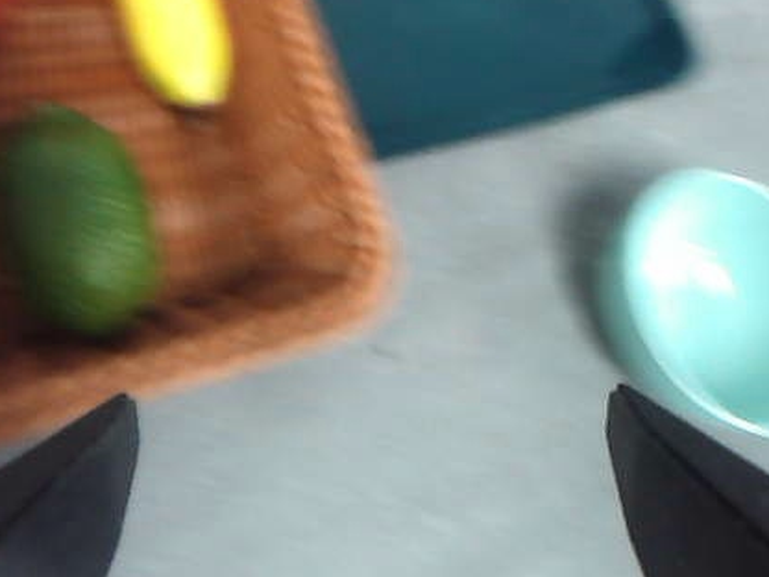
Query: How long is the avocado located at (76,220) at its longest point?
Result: Around 8.7 cm
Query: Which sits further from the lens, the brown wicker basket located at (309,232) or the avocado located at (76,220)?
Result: The brown wicker basket
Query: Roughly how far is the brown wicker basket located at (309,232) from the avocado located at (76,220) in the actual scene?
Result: Around 9.4 cm
